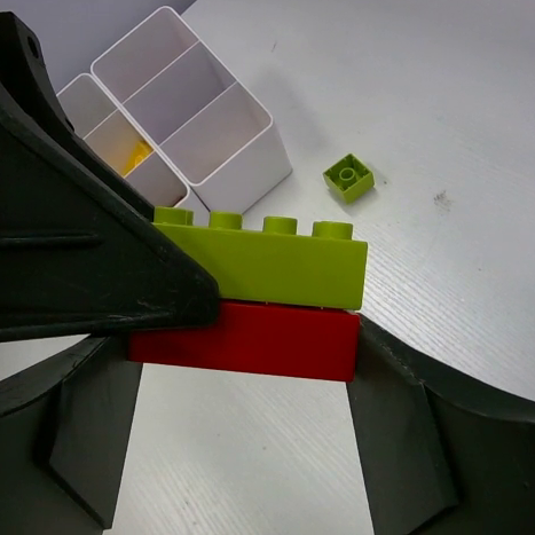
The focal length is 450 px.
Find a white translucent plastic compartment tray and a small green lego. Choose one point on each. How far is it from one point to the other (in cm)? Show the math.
White translucent plastic compartment tray: pixel (157, 88), depth ≈ 41.2 cm
Small green lego: pixel (351, 179), depth ≈ 39.1 cm
Gap across the image ≈ 19.2 cm
Depth gap = 41.2 - 39.1 = 2.1 cm
Distance = √(gap across the image² + depth gap²) = √(19.2² + 2.1²) = 19.3 cm
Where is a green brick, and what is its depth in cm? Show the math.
Pixel: (274, 265)
Edge pixels: (255, 300), (261, 231)
Apparent size = √((261 - 255)² + (300 - 231)²) = 69 px
Physical size ≈ 1.9 cm
Distance from the camera = focal length × physical size / apparent size = 450 × 1.9 / 69 = 12.4 cm
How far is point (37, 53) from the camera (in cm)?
16.2
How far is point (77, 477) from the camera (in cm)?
9.1
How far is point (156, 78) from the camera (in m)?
0.406
